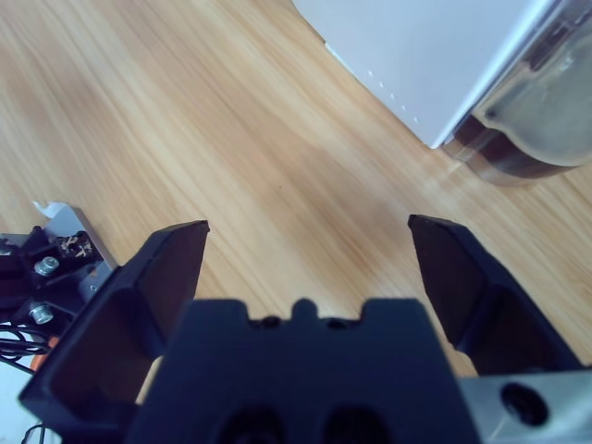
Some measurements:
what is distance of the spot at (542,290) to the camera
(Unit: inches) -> Approx. 8 in
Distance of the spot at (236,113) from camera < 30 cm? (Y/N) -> Y
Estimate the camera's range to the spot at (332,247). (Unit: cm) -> Approx. 22 cm
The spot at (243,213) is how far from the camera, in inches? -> Approx. 9 in
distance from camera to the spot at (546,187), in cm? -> Approx. 19 cm
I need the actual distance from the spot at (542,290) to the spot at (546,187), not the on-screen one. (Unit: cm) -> Approx. 7 cm
